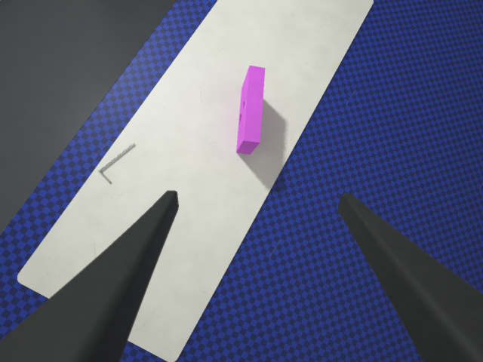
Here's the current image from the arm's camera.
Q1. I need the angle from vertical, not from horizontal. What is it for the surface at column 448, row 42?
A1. Around 90°

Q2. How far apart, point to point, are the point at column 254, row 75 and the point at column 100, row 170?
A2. Around 25.2cm

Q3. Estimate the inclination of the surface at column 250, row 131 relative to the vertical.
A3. Around 90°

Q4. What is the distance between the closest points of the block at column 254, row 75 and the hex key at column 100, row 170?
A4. Around 14.8cm

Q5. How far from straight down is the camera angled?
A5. Around 13°

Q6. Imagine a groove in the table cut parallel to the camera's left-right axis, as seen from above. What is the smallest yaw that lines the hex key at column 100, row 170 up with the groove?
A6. Around 44°

